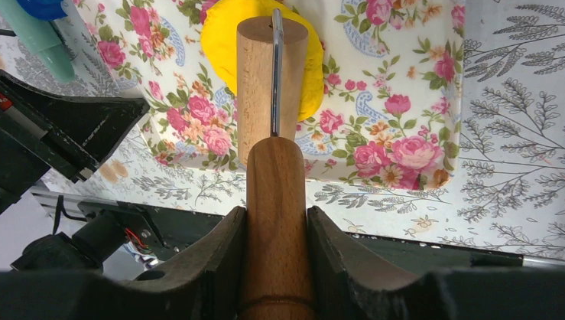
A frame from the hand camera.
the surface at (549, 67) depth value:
17.0 centimetres
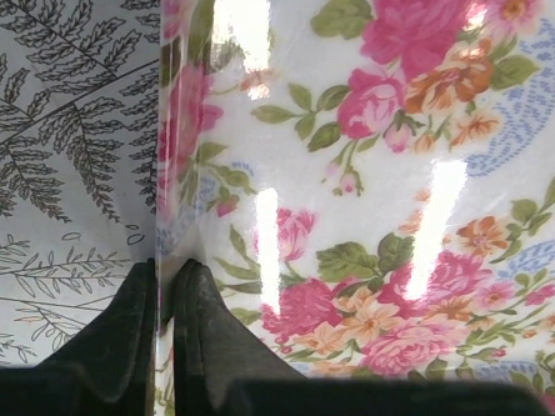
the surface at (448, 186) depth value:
14.8 centimetres
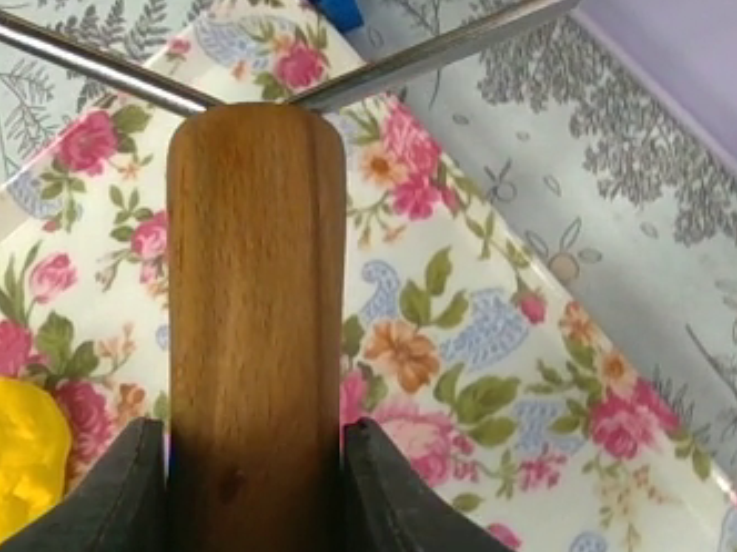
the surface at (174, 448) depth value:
13.3 centimetres
